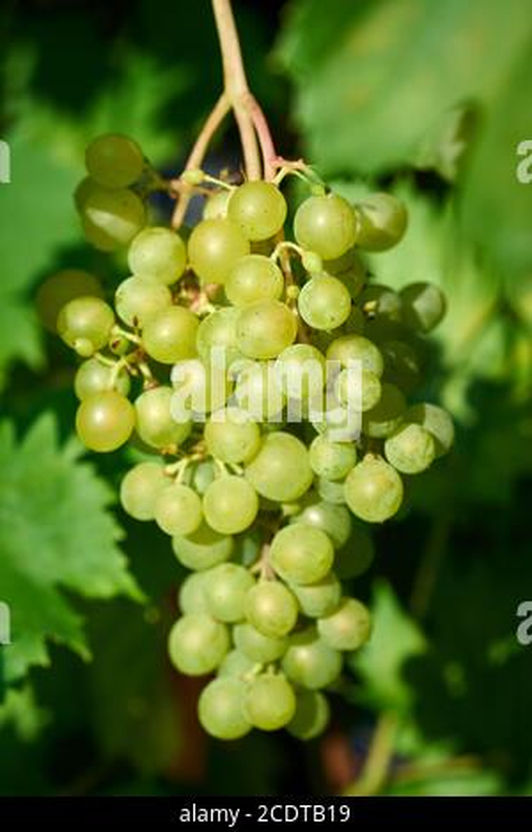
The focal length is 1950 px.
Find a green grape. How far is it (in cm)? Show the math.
Pixel: (215, 249)
Opposite edges: (201, 279), (229, 220)
Apparent span = √((229 − 201)² + (279 − 220)²) = 65 px
Actual span ≈ 1.8 cm
Depth = focal length × actual span ÷ apparent span = 1950 × 1.8 ÷ 65 = 54.0 cm
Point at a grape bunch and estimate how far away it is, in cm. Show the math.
Pixel: (256, 417)
Opposite edges: (213, 178), (304, 737)
Apparent span = √((304 − 213)² + (737 − 178)²) = 566 px
Actual span ≈ 16.0 cm
Depth = focal length × actual span ÷ apparent span = 1950 × 16.0 ÷ 566 = 55.1 cm
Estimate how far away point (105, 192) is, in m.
0.565
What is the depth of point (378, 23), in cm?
65.4
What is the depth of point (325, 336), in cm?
53.8
